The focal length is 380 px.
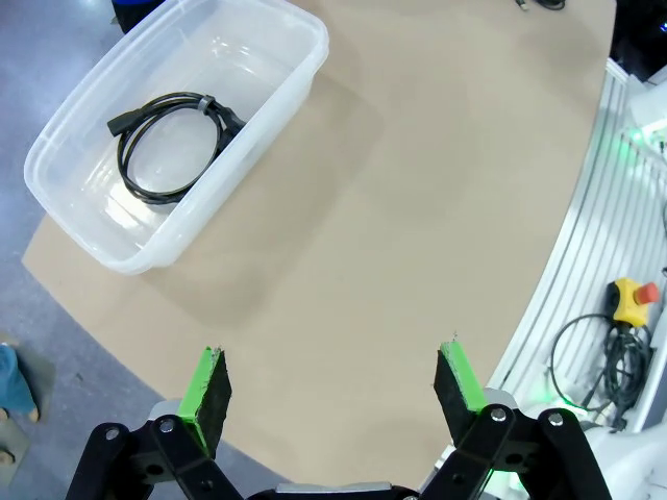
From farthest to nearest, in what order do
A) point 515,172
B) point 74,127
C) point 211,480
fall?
point 515,172, point 74,127, point 211,480

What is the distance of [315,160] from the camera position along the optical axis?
0.445 meters

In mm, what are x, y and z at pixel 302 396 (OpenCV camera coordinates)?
(-33, 155, 400)

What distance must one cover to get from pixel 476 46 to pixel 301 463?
0.633 m

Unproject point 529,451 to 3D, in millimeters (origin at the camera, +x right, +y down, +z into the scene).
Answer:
(56, 55, 87)

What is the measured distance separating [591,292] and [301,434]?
586 mm

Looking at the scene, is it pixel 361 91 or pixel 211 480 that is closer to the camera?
pixel 211 480

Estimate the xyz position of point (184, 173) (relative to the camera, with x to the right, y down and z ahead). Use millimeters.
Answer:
(-176, -99, 420)

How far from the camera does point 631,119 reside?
0.674m

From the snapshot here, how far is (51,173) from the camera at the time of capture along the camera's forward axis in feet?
1.101

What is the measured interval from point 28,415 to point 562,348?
1849 mm

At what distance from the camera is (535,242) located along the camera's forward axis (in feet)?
1.482

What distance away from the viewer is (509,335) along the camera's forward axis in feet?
1.406

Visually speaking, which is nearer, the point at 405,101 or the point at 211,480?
the point at 211,480

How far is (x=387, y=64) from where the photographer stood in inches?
18.82

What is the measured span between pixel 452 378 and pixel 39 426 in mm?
1788

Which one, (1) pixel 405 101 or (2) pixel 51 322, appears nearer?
(1) pixel 405 101

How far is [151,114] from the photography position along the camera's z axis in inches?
16.14

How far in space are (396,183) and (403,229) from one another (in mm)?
57

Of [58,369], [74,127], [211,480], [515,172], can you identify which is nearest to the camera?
[211,480]

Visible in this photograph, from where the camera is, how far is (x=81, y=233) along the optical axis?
301 millimetres

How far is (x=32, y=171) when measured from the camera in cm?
30.7

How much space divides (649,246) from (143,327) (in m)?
0.971
